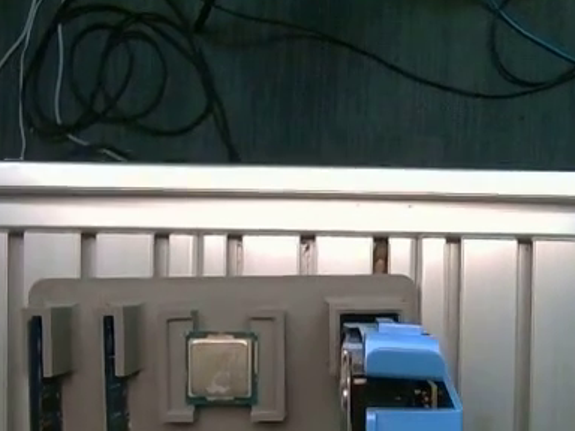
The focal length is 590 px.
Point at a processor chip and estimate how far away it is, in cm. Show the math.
Pixel: (223, 365)
Edges: (222, 332), (222, 403)
Size in pixels = 403 − 332 = 71 px
Actual size ≈ 3.6 cm
Distance = focal length × actual size ÷ size in pixels = 590 × 3.6 ÷ 71 = 29.9 cm
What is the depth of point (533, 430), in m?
0.33
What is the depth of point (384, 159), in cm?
116.7
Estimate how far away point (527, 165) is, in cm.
117.7
